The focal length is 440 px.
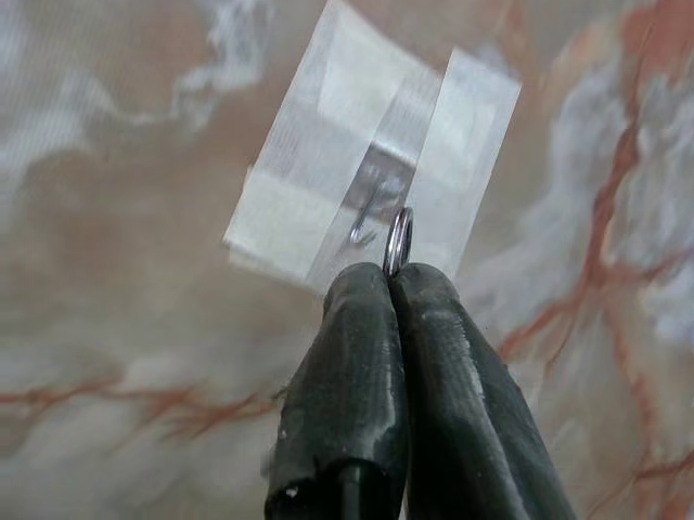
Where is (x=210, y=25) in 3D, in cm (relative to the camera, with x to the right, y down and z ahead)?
(-3.8, -6.6, 12.4)

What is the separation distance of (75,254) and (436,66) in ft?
0.434

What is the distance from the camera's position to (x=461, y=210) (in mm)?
172

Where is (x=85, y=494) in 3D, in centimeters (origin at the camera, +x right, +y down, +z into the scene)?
(-9.3, 8.6, 15.6)

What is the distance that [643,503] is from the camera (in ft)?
0.997

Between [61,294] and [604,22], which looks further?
[604,22]

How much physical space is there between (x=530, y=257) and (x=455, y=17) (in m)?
0.105

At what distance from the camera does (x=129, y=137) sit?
126mm

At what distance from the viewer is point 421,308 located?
72 millimetres

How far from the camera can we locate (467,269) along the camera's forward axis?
0.600 feet

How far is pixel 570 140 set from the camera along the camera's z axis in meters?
0.183

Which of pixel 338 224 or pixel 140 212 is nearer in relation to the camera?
pixel 140 212

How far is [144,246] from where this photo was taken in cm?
13.6

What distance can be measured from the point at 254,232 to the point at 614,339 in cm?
20.7

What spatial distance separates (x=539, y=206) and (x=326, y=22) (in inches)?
4.58

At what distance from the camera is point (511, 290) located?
0.645ft

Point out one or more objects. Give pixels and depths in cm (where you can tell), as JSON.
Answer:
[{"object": "key ring", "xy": [399, 242]}, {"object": "taped hook", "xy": [356, 232], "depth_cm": 15.8}]

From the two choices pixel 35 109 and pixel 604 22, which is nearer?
pixel 35 109
